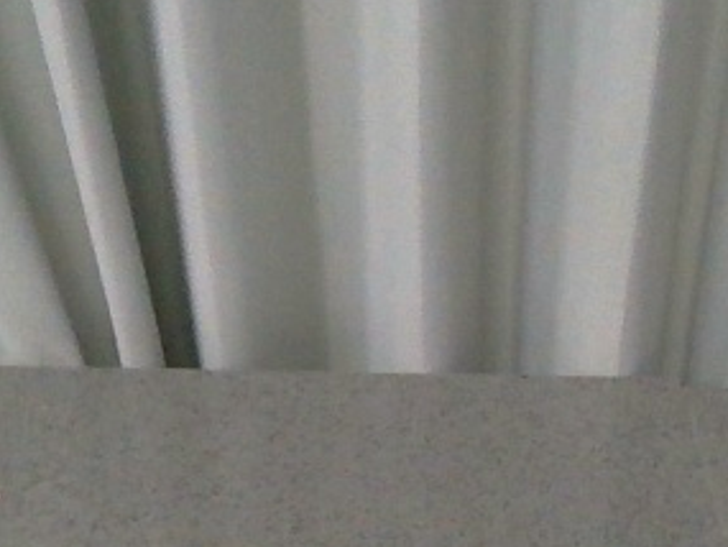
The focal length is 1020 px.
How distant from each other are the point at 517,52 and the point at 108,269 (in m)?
0.298

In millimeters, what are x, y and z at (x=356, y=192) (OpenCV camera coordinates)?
(-4, -52, 679)

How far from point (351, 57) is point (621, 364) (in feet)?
0.892

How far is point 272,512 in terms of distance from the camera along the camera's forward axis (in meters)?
0.559

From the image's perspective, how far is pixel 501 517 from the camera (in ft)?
1.790

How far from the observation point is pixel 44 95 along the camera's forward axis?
0.657m

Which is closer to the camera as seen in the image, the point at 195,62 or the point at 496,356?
the point at 195,62

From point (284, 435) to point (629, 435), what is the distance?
21.2 cm

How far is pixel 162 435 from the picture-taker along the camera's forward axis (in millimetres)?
631

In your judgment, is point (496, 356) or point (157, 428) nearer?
point (157, 428)

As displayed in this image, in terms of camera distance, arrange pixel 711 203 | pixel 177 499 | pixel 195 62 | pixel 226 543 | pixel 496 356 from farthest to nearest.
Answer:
pixel 496 356 → pixel 711 203 → pixel 195 62 → pixel 177 499 → pixel 226 543

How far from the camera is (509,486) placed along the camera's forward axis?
0.569 meters

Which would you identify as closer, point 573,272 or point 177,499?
point 177,499

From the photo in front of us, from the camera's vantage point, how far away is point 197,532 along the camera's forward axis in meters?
0.546

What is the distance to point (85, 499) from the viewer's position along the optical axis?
0.579 metres

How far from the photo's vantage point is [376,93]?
63.6 cm

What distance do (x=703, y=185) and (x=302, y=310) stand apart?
29.0cm

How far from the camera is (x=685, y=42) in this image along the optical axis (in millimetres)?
603

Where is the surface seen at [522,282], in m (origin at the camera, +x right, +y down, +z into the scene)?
(0.112, 0.007, 0.713)

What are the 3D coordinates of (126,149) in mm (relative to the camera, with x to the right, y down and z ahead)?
(-152, -78, 681)

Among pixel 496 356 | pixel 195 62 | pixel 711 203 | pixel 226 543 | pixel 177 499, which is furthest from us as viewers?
pixel 496 356

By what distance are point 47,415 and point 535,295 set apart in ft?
1.096

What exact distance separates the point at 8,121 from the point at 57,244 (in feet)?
0.284
